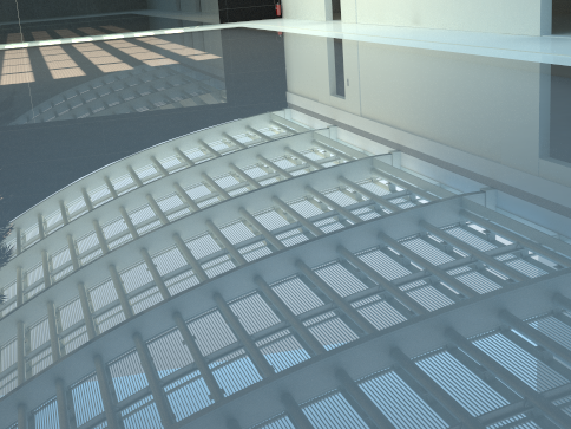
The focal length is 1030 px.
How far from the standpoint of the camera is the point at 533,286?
16.6 ft

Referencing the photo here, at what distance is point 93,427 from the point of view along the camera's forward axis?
12.3ft

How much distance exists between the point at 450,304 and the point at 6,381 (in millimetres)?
2072

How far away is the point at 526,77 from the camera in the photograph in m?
14.2

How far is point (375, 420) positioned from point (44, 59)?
24861 millimetres

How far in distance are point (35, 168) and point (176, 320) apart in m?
5.32

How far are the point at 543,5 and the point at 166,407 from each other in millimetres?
18032

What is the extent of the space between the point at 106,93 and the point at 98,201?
8.88m

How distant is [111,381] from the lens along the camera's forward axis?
420cm

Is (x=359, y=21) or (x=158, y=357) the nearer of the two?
(x=158, y=357)

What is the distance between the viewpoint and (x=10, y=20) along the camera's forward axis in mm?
36602

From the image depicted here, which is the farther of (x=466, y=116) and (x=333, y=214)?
(x=466, y=116)

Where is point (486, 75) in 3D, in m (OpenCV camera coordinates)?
(2.81, -1.91, 14.85)

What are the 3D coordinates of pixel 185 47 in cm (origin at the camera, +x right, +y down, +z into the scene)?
(-258, -421, 2718)

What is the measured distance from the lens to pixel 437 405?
372 centimetres

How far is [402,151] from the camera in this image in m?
9.16

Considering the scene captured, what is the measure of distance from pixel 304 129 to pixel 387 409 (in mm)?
7444

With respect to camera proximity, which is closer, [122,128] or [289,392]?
[289,392]

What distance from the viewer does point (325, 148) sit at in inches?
381

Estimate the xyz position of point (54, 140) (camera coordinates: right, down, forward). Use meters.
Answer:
(-2.60, -0.82, 11.72)

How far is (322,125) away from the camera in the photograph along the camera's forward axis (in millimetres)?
11150

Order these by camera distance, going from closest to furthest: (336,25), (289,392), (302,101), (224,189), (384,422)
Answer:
(384,422)
(289,392)
(224,189)
(302,101)
(336,25)

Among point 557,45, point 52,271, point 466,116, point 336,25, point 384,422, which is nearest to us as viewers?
point 384,422
